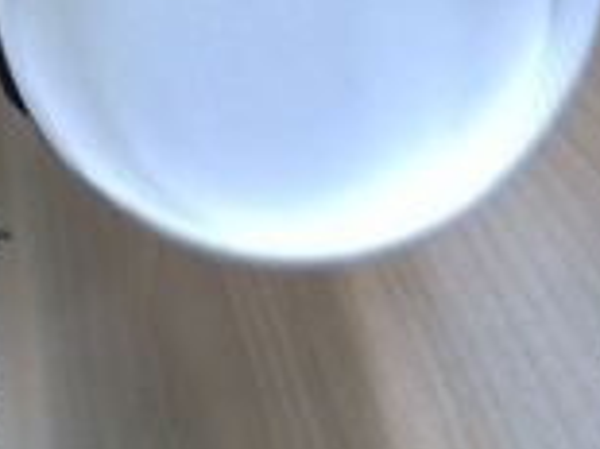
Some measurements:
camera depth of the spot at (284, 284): 23 cm
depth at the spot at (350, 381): 21 cm
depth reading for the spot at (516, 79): 13 cm
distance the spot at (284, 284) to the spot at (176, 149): 10 cm
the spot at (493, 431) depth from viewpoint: 20 cm
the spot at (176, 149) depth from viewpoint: 13 cm
